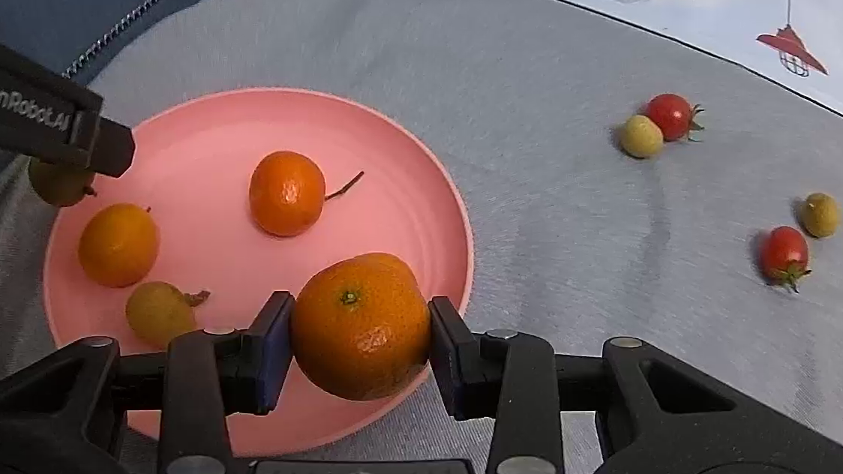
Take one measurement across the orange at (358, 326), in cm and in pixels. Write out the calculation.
Real span ≈ 3.4 cm
Edges: (339, 262), (381, 397)
Span in the image = √((381 − 339)² + (397 − 262)²) = 141 px
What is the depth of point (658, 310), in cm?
25.0
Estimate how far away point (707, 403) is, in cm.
6.9
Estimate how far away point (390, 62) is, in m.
0.371
